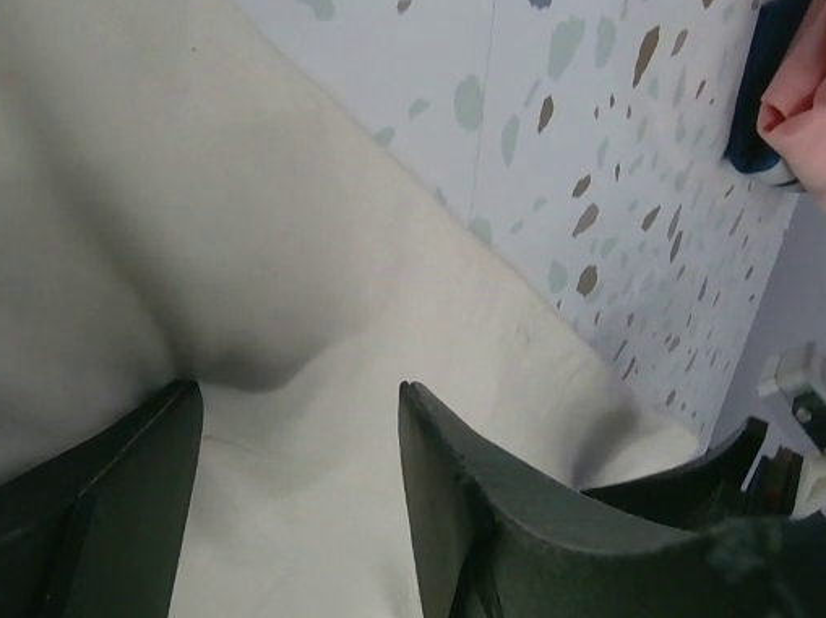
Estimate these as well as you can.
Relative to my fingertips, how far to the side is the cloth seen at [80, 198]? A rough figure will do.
0.04 m to the left

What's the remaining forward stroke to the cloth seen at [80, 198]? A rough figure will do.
0.01 m

